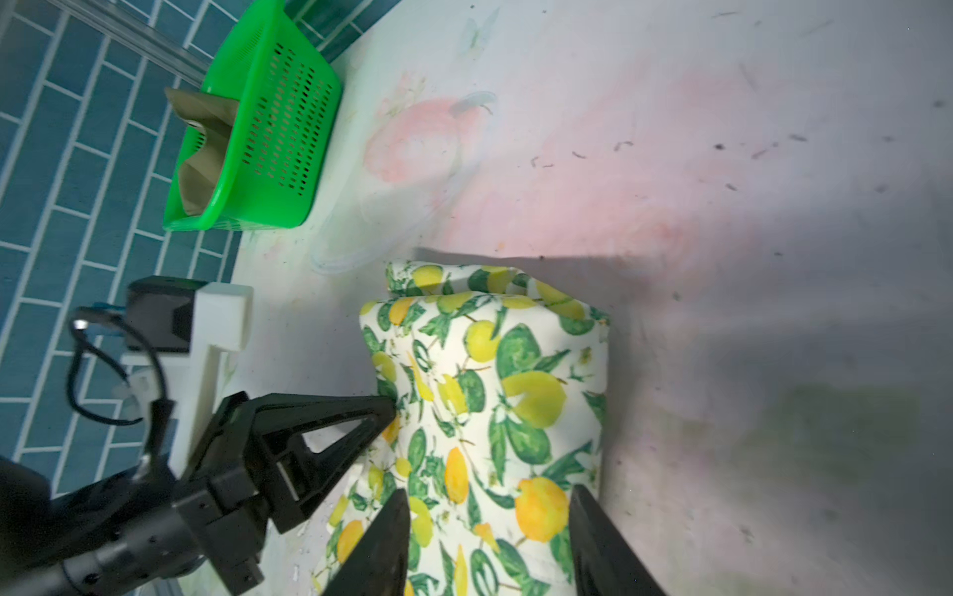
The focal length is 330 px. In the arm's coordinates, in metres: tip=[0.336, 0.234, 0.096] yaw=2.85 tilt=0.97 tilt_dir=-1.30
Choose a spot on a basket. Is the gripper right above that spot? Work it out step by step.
Basket: at (269, 69)
Going straight down, the gripper lands at: (572, 473)
Gap right in the picture ≈ -0.278 m
Gap up in the picture ≈ 0.351 m
Picture right, in the arm's axes = (cos(yaw), sin(yaw)) = (cos(2.85), sin(2.85)) = (-0.958, 0.287)
Picture up, in the arm's axes = (-sin(yaw), cos(yaw)) = (-0.287, -0.958)
Move = gap right × picture right + gap up × picture up = -0.278 × (-0.958, 0.287) + 0.351 × (-0.287, -0.958) = (0.166, -0.416) m
New position = tip + move = (0.336, 0.234) + (0.166, -0.416) = (0.502, -0.182) m
Length of the move = √(0.166² + (-0.416)²) = 0.448 m
Lined up (within 0.02 m)? 0.448 ≥ 0.02, so no
